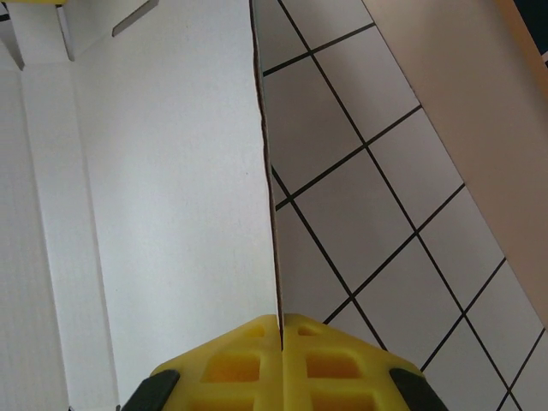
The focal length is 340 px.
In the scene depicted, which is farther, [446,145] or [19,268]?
[446,145]

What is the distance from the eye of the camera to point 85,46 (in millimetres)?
168

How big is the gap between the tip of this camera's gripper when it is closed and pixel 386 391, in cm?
4.1

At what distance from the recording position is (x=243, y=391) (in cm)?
5.8

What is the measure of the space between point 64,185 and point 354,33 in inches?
11.80

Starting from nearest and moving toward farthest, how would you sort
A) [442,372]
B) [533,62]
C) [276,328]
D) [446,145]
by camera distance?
[276,328] → [533,62] → [442,372] → [446,145]

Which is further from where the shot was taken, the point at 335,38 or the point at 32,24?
the point at 335,38

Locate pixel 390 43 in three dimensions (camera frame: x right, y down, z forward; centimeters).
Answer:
(12.2, -17.5, 35.3)

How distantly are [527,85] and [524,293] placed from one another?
0.240 m

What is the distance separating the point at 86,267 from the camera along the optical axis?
0.185 meters

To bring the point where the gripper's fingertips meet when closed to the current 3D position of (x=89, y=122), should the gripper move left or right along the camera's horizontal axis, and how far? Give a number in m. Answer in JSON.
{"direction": "left", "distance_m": 0.097}

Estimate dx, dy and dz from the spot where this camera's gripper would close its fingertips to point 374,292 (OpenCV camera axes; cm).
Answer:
(8.7, 4.0, 20.7)

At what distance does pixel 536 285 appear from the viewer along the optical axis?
0.373 metres

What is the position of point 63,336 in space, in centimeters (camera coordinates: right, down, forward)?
(-11.6, 7.1, 18.5)

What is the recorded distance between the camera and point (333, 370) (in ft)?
0.235

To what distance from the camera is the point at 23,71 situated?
177mm

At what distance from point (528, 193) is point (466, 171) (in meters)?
0.060

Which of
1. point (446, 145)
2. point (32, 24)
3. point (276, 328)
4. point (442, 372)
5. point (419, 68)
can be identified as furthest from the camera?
point (446, 145)

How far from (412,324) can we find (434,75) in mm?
244

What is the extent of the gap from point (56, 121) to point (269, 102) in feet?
0.525

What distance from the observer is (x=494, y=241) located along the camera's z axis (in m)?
0.380

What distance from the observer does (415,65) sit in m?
0.346

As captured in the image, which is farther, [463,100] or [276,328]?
[463,100]

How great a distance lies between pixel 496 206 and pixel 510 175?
0.042 m

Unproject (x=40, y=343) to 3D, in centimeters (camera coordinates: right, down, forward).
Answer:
(-12.6, 7.3, 18.1)

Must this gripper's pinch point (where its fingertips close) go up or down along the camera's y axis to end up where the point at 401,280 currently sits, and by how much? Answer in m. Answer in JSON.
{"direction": "down", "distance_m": 0.032}

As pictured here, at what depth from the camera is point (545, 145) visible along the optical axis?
0.296 meters
